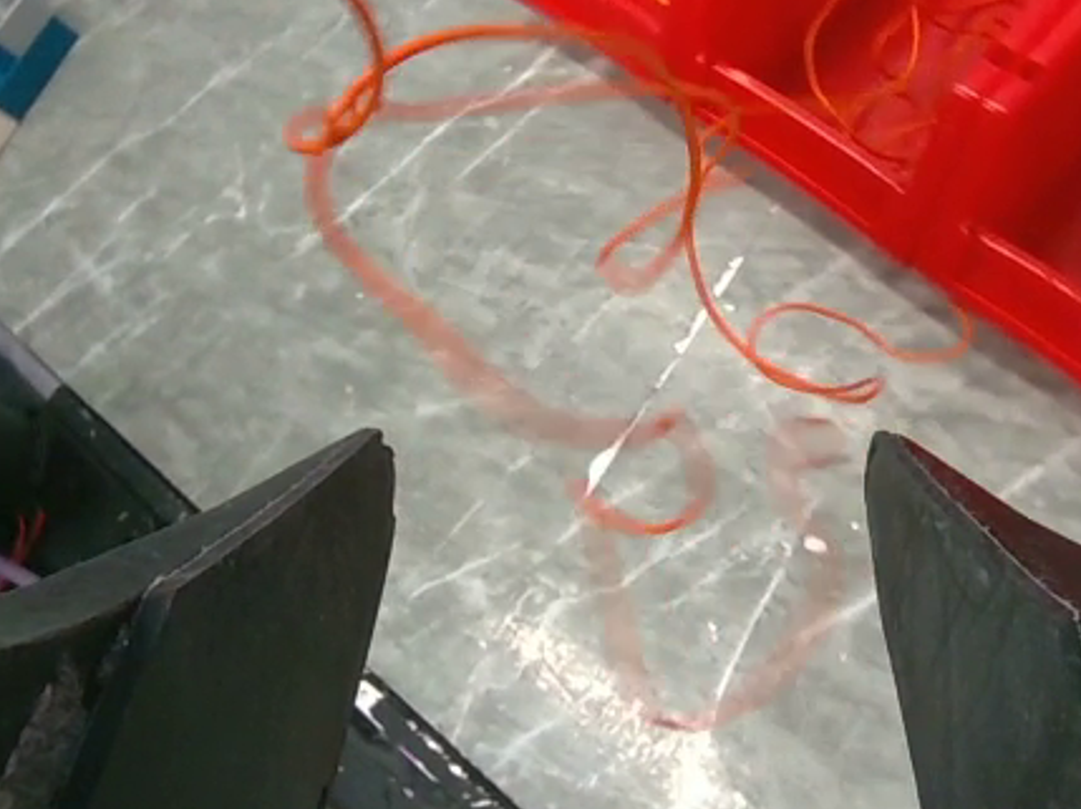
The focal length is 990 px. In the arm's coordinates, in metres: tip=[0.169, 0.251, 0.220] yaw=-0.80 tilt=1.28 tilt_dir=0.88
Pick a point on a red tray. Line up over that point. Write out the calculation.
Red tray: at (1011, 192)
Spot straight below the gripper: (868, 611)
Error right in the picture ≈ 0.062 m
Error up in the picture ≈ 0.127 m
Picture right, in the arm's axes = (cos(yaw), sin(yaw)) = (cos(-0.80), sin(-0.80)) = (0.697, -0.717)
Picture up, in the arm's axes = (-sin(yaw), cos(yaw)) = (0.717, 0.697)
Move = error right * picture right + error up * picture up = 0.062 * (0.697, -0.717) + 0.127 * (0.717, 0.697) = (0.134, 0.044) m
Target = tip + move = (0.169, 0.251) + (0.134, 0.044) = (0.303, 0.295) m
Distance to move = sqrt(0.134^2 + 0.044^2) = 0.141 m
Lined up before the move (within 0.02 m)? 0.141 >= 0.02, so no
